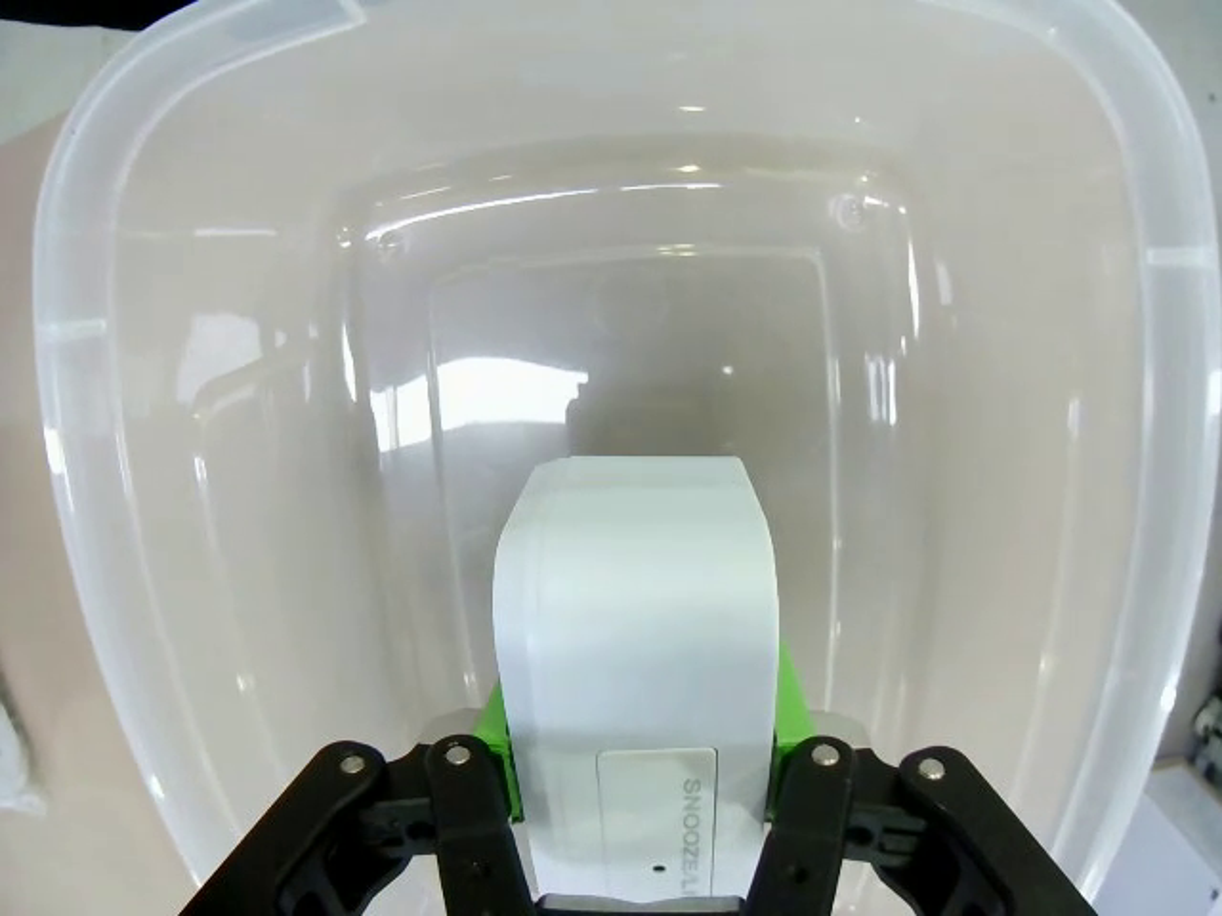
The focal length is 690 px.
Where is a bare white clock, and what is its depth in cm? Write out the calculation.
Pixel: (634, 661)
Edges: (501, 679), (776, 679)
Span in the image = 776 - 501 = 275 px
Real span ≈ 4.3 cm
Distance from the camera = focal length · real span / span in the image = 690 · 4.3 / 275 = 10.8 cm
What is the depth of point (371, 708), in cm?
22.0
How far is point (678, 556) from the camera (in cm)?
10.2
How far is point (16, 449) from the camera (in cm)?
20.1
